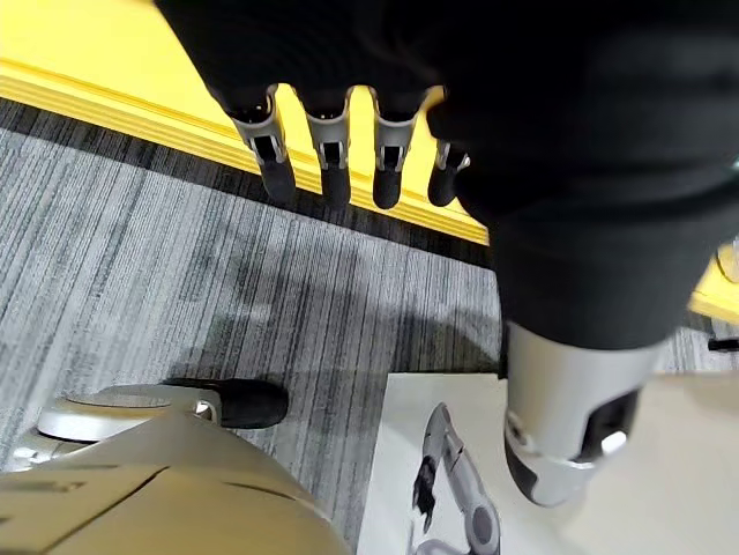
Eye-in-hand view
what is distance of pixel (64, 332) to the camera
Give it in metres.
0.445 metres
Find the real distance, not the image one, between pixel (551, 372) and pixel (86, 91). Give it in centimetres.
47.4 centimetres
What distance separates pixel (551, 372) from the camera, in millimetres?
71 millimetres
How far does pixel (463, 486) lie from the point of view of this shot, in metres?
0.319 metres
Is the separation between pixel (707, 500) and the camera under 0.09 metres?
no
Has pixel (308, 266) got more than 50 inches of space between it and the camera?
no
